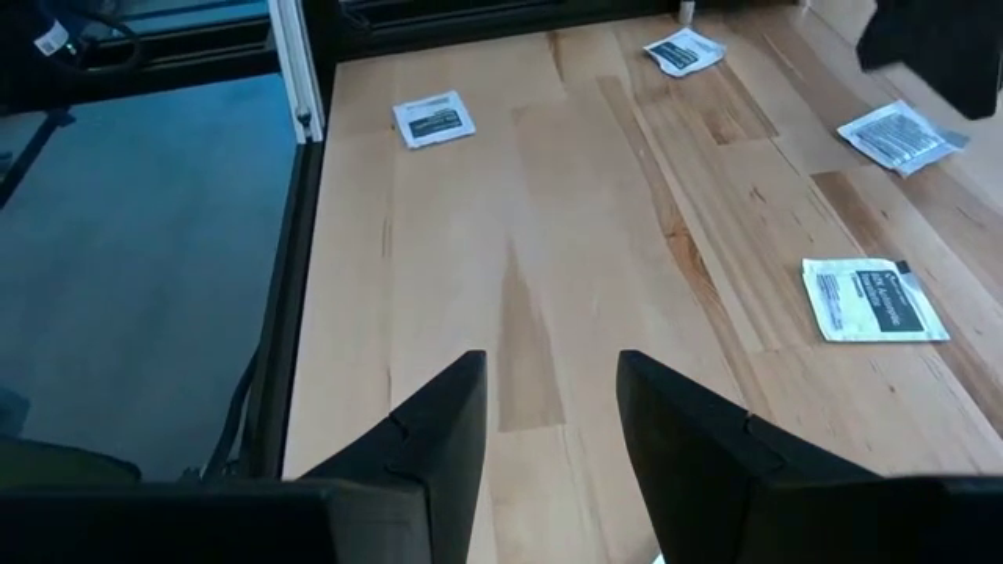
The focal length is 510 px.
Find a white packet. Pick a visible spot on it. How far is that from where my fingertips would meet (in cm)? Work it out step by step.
Where the fingertips would meet: pixel (560, 369), depth ≈ 10.9 cm
White packet: pixel (872, 306), depth ≈ 25.5 cm
Forward = object depth − fingertip depth = 25.5 − 10.9 = 14.6 cm
Right of the fingertips ≈ 17.3 cm
Down from the fingertips ≈ -0.6 cm
Distance = √(forward² + right² + down²) = √(14.6² + 17.3² + (-0.6)²) = 22.6 cm
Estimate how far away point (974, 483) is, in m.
0.04
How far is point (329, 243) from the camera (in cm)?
31.2
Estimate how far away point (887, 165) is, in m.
0.31
